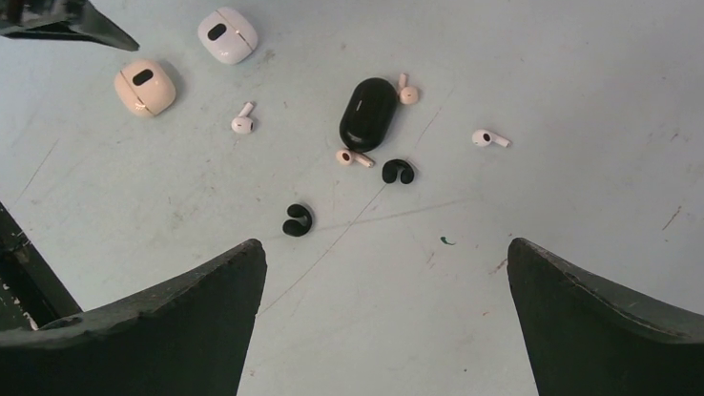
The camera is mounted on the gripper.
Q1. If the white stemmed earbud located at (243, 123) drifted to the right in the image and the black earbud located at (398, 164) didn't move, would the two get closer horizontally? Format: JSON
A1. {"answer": "yes"}

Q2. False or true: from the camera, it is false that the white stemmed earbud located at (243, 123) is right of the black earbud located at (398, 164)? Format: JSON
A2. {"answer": "true"}

